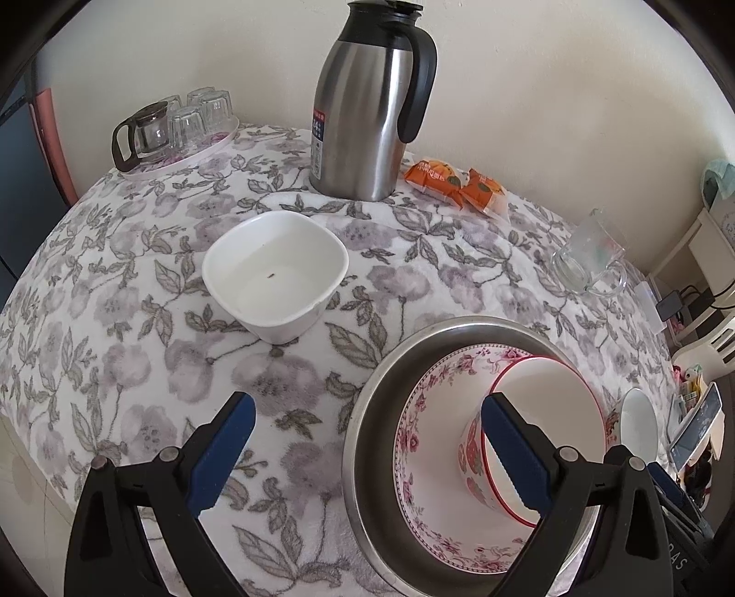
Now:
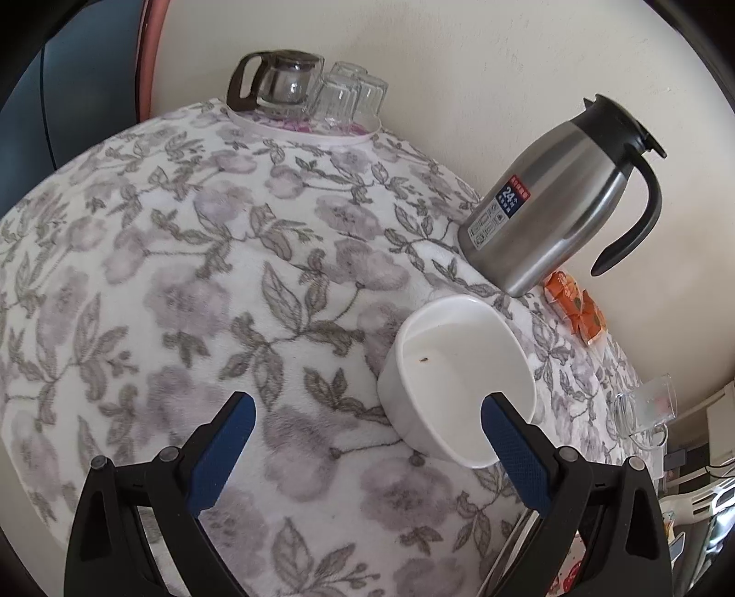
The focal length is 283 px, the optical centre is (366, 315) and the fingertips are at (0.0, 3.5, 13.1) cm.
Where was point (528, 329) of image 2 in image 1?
[392, 220]
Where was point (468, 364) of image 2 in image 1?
[301, 263]
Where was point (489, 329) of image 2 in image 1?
[300, 229]
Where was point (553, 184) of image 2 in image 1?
[345, 95]
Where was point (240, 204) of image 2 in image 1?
[135, 233]
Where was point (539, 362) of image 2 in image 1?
[409, 242]
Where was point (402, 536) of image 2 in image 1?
[277, 420]
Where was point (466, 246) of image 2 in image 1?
[314, 181]
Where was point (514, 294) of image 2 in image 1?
[377, 198]
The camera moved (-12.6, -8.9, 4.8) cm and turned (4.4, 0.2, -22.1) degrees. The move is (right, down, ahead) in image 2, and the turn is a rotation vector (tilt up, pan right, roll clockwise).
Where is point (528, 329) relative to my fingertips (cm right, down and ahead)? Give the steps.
Match in image 1: (392, 220)
Lens distortion: too large to triangulate
Depth by eye ~ 29.2 cm
Right of the camera ~ 19.0 cm
Down from the camera ~ 1.6 cm
From the fingertips = (right, down, depth) - fingertips = (19.0, 1.6, 29.2) - (0.0, 3.5, 13.1) = (19.0, -1.9, 16.1) cm
Is that point where the fingertips would close? no
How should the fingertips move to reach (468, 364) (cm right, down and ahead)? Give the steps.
Match in image 1: (301, 263)
Lens distortion: small
Corrected for the turn = (301, 263) rotated by (-4.4, -0.2, 22.1) degrees = (321, 264)
Disparity in x = 321 - 468 = -147 px
Pixels from centre = 321 - 366 = -45 px
Depth = (focal length * move right - pixels from centre * move ahead) / disparity = (283 * (-12.6) - (-45) * 4.8) / (-147) = (-3565.8 - (-216)) / (-147) = -3349.8 / (-147) = 22.8 cm
Right of the camera ~ 8.8 cm
Down from the camera ~ 4.2 cm
From the fingertips = (right, down, depth) - fingertips = (8.8, 4.2, 22.8) - (0.0, 3.5, 13.1) = (8.8, 0.7, 9.7) cm
Is that point where the fingertips would close? no
